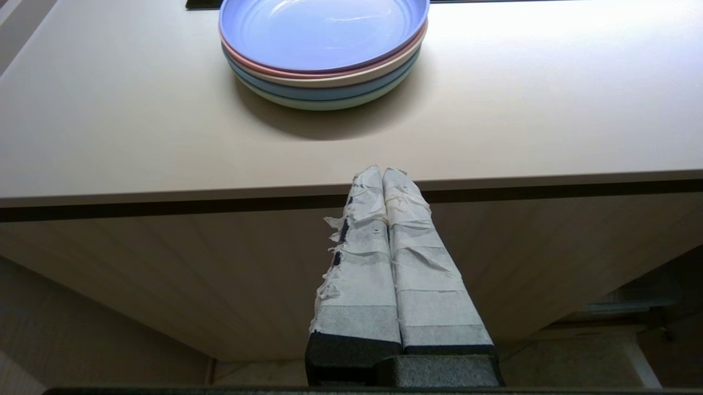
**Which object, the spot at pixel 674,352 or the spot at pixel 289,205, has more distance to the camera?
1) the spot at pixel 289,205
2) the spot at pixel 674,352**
2)

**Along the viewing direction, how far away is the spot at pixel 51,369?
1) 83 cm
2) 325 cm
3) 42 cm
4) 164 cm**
3)

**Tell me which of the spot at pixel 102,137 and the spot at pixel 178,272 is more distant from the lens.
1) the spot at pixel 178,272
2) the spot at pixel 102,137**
1)

